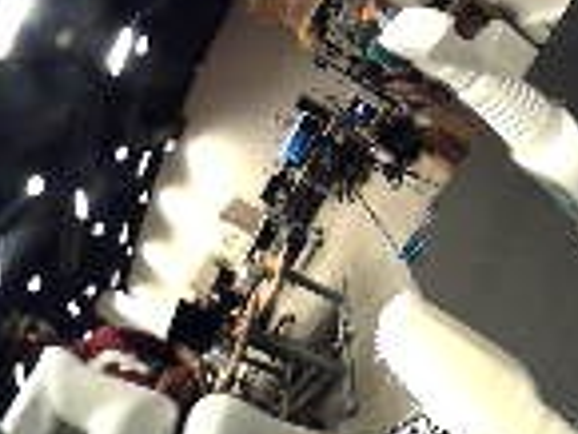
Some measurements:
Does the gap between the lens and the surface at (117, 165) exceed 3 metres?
yes

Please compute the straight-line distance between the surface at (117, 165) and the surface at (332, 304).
4.44 metres

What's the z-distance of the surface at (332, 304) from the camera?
2.82 metres

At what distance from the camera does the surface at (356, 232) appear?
3.32 metres

